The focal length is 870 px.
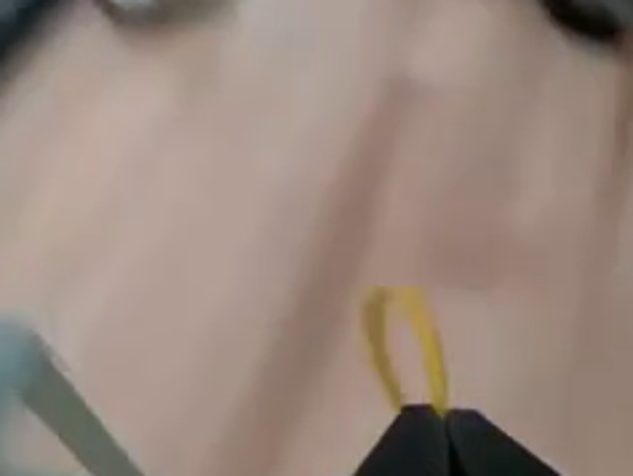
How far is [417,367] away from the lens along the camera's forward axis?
15.90 inches

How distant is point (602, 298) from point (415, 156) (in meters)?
0.14

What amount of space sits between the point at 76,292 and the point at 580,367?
25.7 cm

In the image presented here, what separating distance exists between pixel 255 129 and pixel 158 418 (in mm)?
195

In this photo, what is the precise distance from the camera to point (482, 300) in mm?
425

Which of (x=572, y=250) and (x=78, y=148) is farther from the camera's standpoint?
(x=78, y=148)

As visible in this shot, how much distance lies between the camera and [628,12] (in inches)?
12.34

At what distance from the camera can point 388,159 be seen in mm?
495

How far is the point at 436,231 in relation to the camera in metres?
0.46

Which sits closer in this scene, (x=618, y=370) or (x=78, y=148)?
(x=618, y=370)

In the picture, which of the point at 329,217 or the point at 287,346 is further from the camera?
the point at 329,217

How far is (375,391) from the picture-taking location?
1.307 feet

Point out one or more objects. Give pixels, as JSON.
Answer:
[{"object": "yellow rubber band", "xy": [401, 351]}]

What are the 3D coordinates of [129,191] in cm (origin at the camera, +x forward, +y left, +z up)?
(50.0, 10.5, 2.6)

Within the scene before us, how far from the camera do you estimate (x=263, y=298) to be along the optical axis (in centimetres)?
44.1

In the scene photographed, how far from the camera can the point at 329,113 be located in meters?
0.53

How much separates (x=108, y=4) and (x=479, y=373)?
37.5 cm

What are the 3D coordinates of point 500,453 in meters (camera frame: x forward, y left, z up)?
(0.088, -0.019, -0.022)
